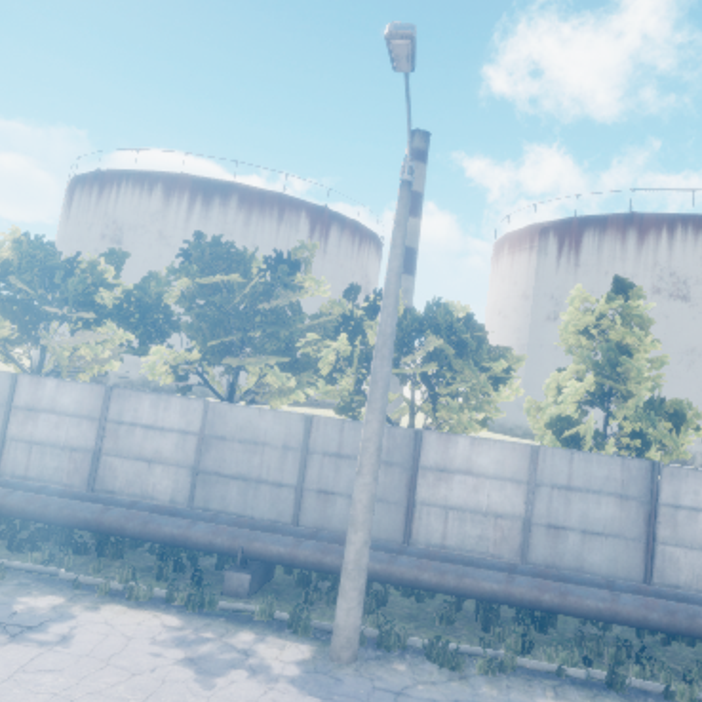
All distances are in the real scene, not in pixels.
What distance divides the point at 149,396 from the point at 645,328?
1410 cm

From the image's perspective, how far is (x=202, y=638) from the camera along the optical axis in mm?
11195

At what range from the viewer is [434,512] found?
15456 mm

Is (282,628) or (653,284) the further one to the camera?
(653,284)

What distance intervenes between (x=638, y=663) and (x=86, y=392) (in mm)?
14944

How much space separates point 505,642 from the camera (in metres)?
12.3

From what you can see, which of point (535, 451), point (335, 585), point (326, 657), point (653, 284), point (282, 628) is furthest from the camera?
point (653, 284)

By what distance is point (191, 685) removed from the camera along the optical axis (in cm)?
956

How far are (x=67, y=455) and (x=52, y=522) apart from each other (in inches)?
147

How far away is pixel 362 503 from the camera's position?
10826 mm

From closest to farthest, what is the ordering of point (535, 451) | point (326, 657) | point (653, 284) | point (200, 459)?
point (326, 657)
point (535, 451)
point (200, 459)
point (653, 284)

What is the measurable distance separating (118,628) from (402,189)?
9246 mm

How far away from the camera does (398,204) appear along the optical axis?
11.2 meters

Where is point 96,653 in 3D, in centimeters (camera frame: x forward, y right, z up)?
(1029, -394, -471)

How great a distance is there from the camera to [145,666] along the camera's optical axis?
1001 centimetres

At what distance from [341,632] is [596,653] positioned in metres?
5.23

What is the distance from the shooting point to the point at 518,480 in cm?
1507

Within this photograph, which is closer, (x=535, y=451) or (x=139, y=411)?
(x=535, y=451)

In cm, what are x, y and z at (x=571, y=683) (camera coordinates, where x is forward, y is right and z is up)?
(1076, 390, -581)

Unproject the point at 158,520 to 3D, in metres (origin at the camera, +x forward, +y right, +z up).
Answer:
(13.86, -4.08, -3.62)

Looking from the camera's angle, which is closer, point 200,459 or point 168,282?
point 200,459

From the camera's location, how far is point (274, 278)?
1862 centimetres

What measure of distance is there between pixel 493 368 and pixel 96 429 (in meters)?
11.9
